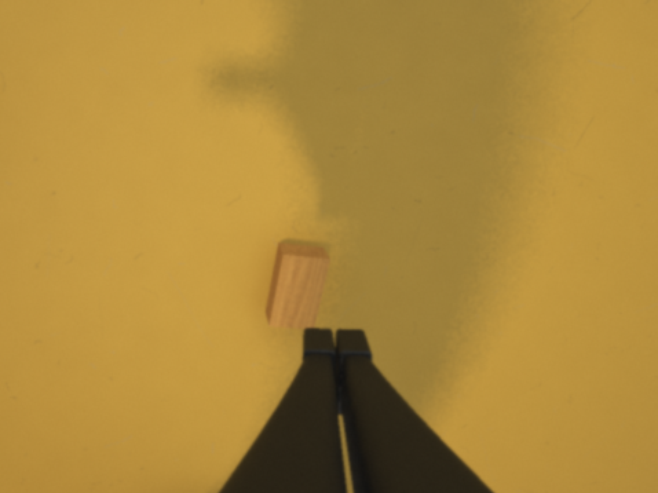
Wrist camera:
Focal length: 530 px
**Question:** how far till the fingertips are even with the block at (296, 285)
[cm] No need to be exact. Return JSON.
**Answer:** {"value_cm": 9}

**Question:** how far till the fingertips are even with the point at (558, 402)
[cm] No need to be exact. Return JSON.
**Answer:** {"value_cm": 18}

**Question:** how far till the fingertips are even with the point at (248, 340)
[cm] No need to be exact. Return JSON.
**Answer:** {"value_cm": 11}

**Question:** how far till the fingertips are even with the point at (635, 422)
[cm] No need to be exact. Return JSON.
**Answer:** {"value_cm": 20}

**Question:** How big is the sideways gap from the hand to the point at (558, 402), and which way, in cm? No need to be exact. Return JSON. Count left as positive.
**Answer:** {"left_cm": -16}

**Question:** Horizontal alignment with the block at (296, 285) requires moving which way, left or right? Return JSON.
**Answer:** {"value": "left"}

